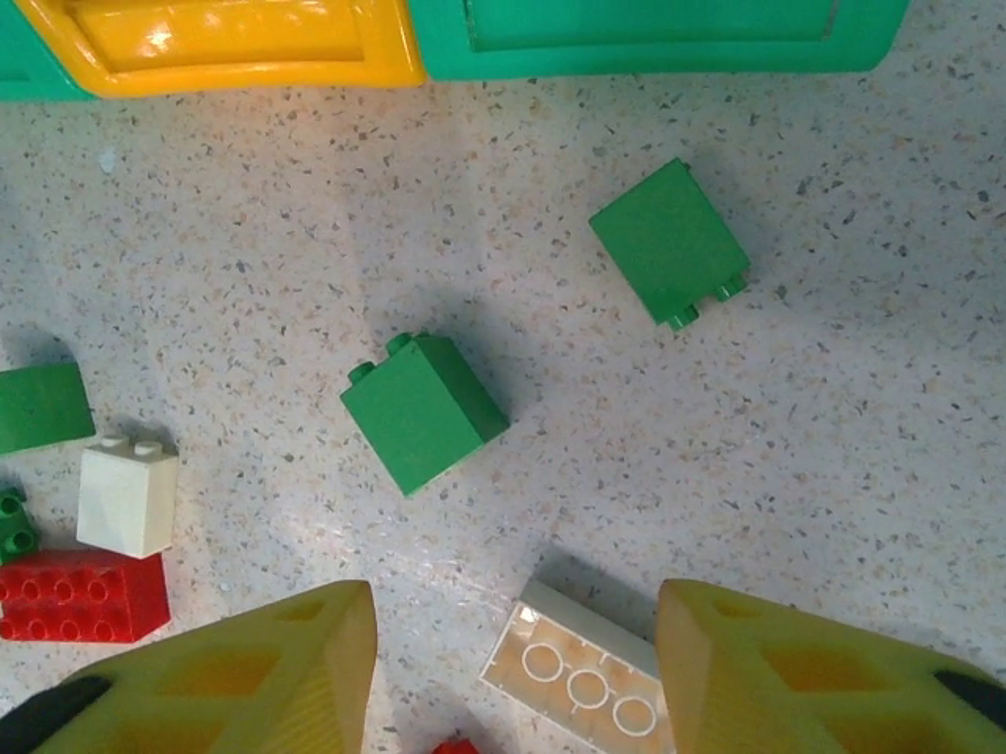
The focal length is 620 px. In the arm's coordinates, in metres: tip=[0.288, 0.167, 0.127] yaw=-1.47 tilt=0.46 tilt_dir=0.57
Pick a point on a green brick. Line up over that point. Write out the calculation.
Green brick: at (43, 399)
Where the gripper would land: (590, 468)
Error right in the image ≈ -0.213 m
Error up in the image ≈ 0.024 m
Image right, in the arm's axes = (cos(yaw), sin(yaw)) = (cos(-1.47), sin(-1.47)) = (0.101, -0.995)
Image up, in the arm's axes = (-sin(yaw), cos(yaw)) = (0.995, 0.101)
Move = error right × image right + error up × image up = -0.213 × (0.101, -0.995) + 0.024 × (0.995, 0.101) = (0.002, 0.214) m
New position = tip + move = (0.288, 0.167) + (0.002, 0.214) = (0.290, 0.381) m
Length of the move = √(0.002² + 0.214²) = 0.214 m
Lined up before moving (within 0.02 m)? 0.214 ≥ 0.02, so no
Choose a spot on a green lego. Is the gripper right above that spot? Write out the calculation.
Green lego: at (662, 231)
Where the gripper would land: (590, 468)
Error right in the image ≈ 0.024 m
Error up in the image ≈ 0.074 m
Image right, in the arm's axes = (cos(yaw), sin(yaw)) = (cos(-1.47), sin(-1.47)) = (0.101, -0.995)
Image up, in the arm's axes = (-sin(yaw), cos(yaw)) = (0.995, 0.101)
Move = error right × image right + error up × image up = 0.024 × (0.101, -0.995) + 0.074 × (0.995, 0.101) = (0.076, -0.016) m
New position = tip + move = (0.288, 0.167) + (0.076, -0.016) = (0.364, 0.151) m
Length of the move = √(0.076² + (-0.016)²) = 0.078 m
Lined up (within 0.02 m)? 0.078 ≥ 0.02, so no
